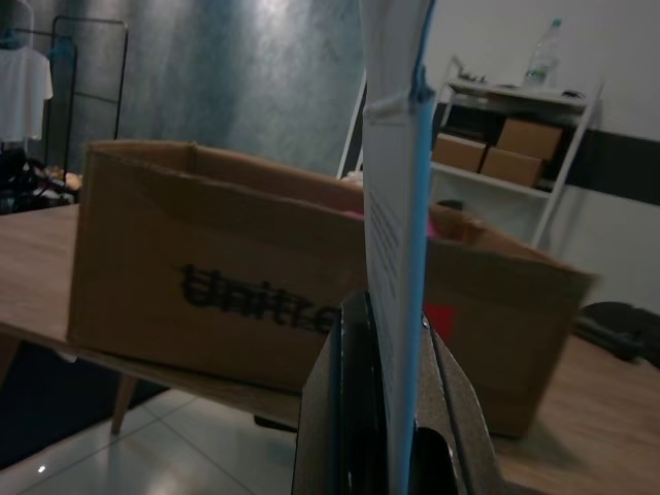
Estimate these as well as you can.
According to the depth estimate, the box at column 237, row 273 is 39.4 centimetres from the camera.
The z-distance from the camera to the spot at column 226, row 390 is 41.3 centimetres.
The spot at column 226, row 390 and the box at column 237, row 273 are 11.9 centimetres apart.
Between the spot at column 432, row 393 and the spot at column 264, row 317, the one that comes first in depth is the spot at column 432, row 393.
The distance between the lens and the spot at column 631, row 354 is 84.0 centimetres.
